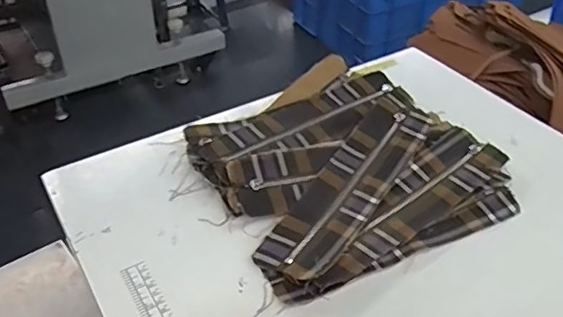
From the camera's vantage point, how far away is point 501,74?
1005mm

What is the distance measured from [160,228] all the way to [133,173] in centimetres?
8.7

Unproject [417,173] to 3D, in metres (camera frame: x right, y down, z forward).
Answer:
(0.138, 0.016, 0.560)

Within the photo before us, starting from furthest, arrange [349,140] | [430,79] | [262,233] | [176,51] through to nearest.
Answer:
[176,51], [430,79], [349,140], [262,233]

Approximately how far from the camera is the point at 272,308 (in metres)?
0.452

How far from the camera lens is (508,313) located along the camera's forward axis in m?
0.451

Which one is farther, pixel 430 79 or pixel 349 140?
pixel 430 79

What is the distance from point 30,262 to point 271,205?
46.9 centimetres

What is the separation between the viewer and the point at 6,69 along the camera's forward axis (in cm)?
181.7

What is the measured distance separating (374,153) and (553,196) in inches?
7.27

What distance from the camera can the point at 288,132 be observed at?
596 millimetres

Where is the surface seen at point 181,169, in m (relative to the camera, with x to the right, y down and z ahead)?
(-0.103, 0.011, 0.569)

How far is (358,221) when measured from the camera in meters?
0.512

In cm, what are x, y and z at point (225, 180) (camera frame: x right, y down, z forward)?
(-5.6, 2.2, 54.4)

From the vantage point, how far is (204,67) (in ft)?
7.137

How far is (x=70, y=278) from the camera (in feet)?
2.637

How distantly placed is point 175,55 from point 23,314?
1384mm

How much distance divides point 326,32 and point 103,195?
1.830 m

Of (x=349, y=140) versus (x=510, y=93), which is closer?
(x=349, y=140)

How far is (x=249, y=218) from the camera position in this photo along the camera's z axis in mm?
523

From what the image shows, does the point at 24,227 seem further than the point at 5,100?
No

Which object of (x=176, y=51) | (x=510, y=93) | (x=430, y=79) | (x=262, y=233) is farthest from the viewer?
(x=176, y=51)

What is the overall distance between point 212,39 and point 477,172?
64.53 inches
